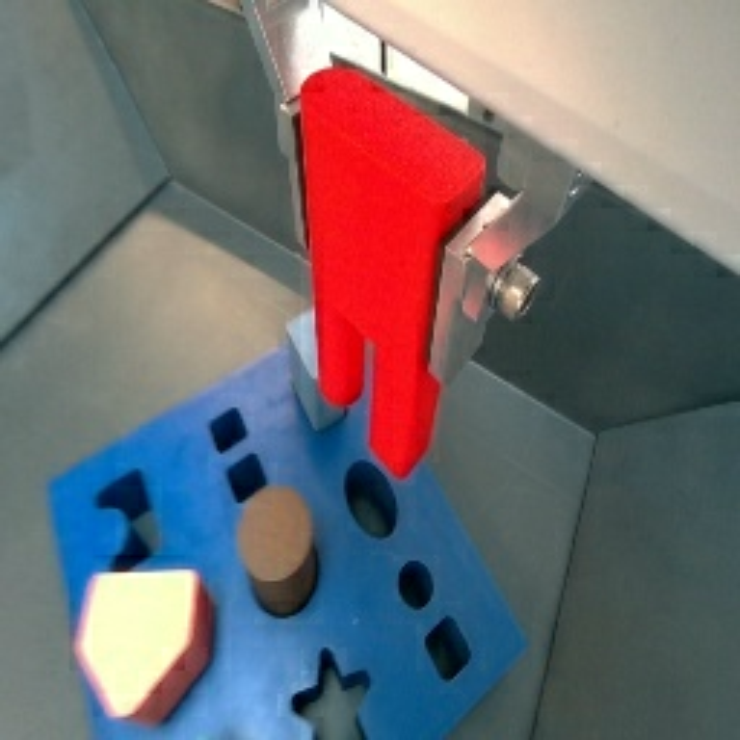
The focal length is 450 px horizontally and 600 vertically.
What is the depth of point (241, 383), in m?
0.341
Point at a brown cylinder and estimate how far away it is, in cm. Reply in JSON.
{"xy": [276, 527], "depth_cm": 24.4}
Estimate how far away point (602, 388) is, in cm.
37.1
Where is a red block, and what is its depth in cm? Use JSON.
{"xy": [385, 186], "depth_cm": 11.0}
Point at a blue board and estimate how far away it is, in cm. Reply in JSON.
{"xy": [411, 683], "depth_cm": 25.9}
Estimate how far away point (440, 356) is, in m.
0.128
